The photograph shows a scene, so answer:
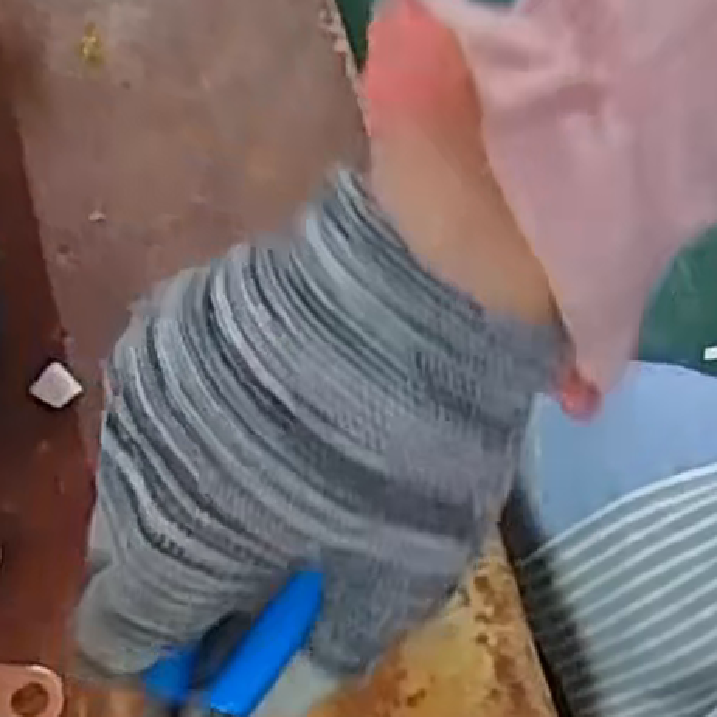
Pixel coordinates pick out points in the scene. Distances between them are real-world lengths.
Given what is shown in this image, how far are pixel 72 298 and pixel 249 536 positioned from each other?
0.18m

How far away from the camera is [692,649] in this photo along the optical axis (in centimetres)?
51.3

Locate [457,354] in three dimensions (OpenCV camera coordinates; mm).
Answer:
(19, 0, 232)

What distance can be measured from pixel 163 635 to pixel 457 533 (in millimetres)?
63

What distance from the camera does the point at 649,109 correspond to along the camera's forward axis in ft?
0.79

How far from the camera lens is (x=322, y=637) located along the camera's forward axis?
0.820ft

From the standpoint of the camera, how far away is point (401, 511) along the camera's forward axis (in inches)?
9.22

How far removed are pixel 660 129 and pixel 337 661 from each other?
0.404 feet

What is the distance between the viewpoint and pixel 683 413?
53.9cm

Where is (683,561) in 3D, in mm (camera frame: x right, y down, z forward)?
(140, 86, 514)

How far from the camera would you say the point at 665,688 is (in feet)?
1.73

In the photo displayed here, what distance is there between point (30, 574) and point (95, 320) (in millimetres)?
81

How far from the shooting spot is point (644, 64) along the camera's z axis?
242mm

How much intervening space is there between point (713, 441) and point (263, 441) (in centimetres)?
34.1

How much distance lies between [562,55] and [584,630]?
38.1 cm

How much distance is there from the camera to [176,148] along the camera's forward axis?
1.333 ft

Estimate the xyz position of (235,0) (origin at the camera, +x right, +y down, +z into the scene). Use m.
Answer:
(-0.039, -0.115, 0.433)

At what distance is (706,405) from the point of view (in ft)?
1.78
